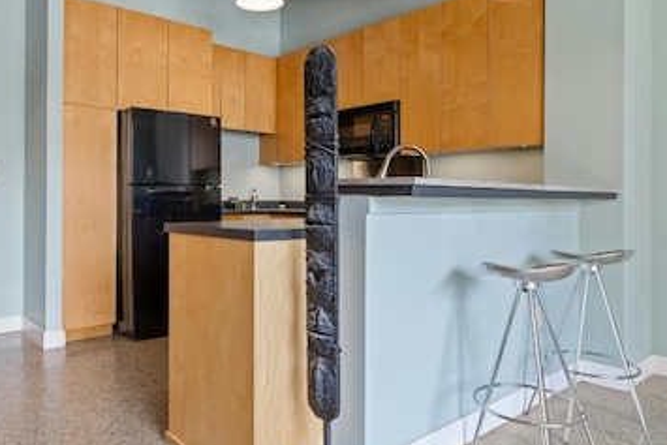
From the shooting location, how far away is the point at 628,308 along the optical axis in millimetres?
3213

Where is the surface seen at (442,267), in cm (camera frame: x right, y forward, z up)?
(42, 220, -18)

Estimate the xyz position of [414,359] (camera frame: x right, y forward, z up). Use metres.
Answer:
(0.30, 2.08, -0.52)

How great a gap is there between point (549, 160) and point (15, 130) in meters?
3.87

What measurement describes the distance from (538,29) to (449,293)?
83.5 inches

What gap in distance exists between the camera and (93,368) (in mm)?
3192

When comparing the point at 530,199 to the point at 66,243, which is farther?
the point at 66,243

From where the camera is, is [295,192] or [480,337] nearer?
[480,337]

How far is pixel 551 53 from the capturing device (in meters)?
3.40

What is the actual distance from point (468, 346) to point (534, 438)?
534 millimetres

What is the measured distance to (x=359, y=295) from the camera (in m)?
1.89

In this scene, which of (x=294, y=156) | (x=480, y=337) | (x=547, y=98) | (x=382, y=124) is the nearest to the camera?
(x=480, y=337)

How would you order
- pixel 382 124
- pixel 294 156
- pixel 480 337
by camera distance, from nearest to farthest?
1. pixel 480 337
2. pixel 382 124
3. pixel 294 156

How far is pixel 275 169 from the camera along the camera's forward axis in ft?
19.2

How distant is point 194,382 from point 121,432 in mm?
536

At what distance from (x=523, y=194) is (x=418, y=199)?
2.07ft

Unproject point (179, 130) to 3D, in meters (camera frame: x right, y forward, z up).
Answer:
(-1.26, 4.17, 0.75)

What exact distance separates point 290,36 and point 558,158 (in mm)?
3311

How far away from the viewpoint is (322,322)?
1.77 meters

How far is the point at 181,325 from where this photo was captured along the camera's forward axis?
2.18 metres

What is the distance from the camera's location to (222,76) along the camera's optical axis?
16.5 feet

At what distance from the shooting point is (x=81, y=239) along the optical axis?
12.6 feet

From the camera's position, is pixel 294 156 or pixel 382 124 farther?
pixel 294 156
